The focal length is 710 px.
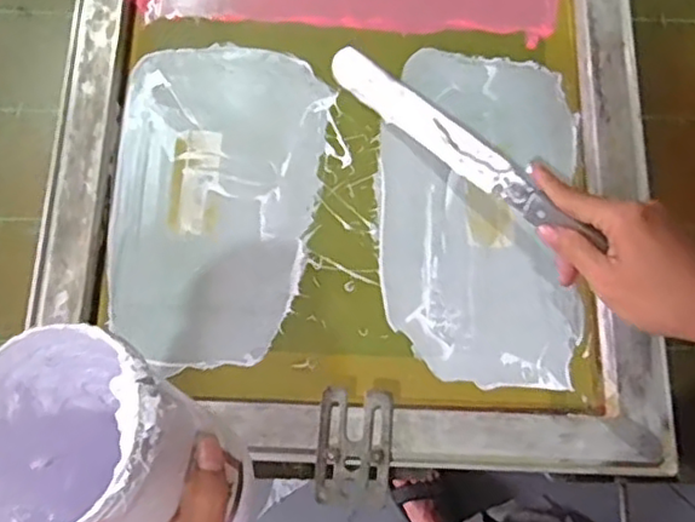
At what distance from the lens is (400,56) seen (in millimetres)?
611

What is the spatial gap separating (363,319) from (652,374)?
0.22 metres

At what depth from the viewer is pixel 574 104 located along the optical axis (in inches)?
24.04

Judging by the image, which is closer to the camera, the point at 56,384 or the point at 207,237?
the point at 56,384

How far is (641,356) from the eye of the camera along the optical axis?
0.54 m

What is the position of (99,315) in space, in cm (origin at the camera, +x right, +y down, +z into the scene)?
(-19.3, 4.1, 54.6)

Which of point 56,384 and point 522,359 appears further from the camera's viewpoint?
point 522,359

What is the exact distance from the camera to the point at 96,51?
577mm

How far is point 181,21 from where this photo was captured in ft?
2.00

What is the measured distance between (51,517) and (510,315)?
1.183 ft

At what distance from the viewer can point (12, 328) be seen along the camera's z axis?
55.6cm

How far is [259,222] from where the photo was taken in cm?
57.8

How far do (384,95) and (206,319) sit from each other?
0.23 meters

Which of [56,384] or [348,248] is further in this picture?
[348,248]

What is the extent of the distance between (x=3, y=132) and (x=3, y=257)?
0.12 meters

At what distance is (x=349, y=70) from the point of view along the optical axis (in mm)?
593

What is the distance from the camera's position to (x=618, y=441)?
0.53 meters

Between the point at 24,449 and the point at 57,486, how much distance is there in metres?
0.03

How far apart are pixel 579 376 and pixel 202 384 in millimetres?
290

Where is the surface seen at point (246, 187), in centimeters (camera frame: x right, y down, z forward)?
(-8.5, -6.3, 58.3)

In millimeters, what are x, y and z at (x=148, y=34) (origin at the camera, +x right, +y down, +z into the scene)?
(-177, -201, 607)
